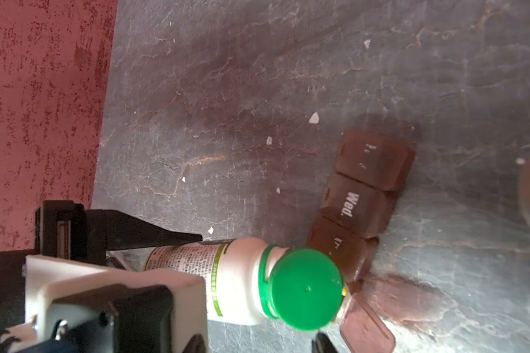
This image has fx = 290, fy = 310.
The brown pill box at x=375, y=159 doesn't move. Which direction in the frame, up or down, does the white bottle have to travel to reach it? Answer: up
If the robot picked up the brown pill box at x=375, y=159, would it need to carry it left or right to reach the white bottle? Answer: left
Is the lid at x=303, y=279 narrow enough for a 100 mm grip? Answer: Yes
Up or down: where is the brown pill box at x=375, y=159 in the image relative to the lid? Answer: up
